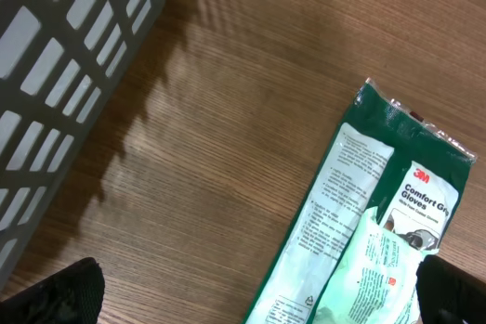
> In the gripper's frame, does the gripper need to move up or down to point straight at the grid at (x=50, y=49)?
Up.
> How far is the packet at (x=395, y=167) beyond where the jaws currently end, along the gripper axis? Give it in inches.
6.7 in.
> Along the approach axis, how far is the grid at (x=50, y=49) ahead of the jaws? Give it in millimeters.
73 mm.
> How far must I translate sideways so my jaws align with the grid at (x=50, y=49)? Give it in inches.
Left: 3.7 in.
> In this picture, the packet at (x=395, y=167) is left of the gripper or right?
Right.
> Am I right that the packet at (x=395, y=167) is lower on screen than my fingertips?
No.
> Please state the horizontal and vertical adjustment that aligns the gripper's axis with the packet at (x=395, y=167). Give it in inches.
Right: 4.7 in, down: 1.8 in.
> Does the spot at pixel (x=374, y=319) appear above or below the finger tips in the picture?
Below.
